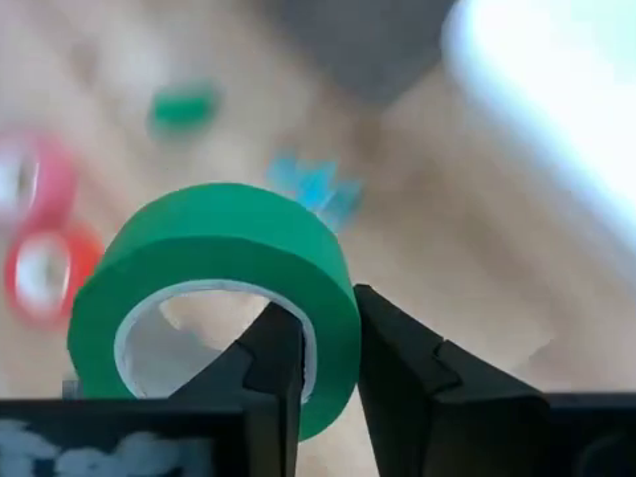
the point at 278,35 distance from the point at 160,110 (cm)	9
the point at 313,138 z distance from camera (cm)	27
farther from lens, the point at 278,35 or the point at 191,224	point at 278,35
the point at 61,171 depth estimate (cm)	30
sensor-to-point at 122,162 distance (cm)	30
